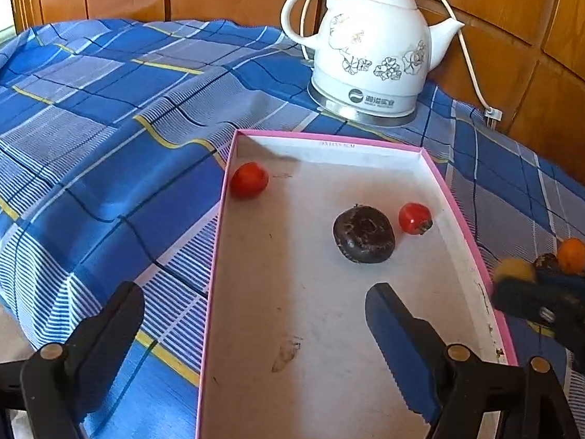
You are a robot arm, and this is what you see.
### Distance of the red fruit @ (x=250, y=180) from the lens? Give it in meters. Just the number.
0.248

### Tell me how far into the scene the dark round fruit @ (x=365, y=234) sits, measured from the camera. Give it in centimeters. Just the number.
20.7

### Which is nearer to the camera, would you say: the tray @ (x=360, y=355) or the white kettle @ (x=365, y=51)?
tray

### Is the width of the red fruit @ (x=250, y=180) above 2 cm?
yes

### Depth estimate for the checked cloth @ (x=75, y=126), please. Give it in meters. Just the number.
0.337

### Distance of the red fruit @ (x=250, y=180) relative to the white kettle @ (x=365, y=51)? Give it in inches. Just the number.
8.1

